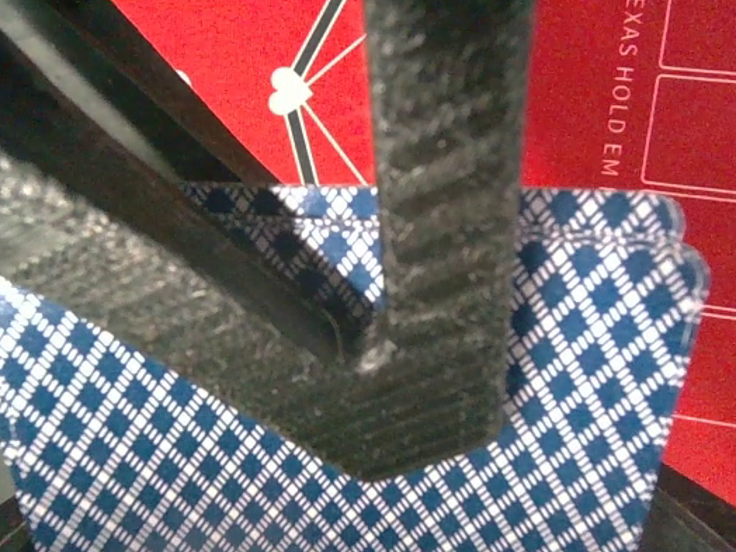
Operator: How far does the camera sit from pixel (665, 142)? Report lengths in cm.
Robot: 18.0 centimeters
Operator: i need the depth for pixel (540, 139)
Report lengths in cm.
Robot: 18.4 centimeters
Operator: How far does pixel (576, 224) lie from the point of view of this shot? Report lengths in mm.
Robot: 50 millimeters
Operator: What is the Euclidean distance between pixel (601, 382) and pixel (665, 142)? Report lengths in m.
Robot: 0.156 meters
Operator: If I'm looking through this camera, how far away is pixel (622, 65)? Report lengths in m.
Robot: 0.180 meters
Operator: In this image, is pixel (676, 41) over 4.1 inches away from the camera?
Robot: yep
